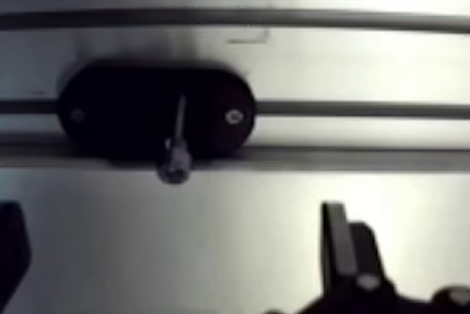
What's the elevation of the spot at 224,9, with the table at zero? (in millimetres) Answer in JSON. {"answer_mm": 0}
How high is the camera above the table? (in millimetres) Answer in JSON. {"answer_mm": 287}
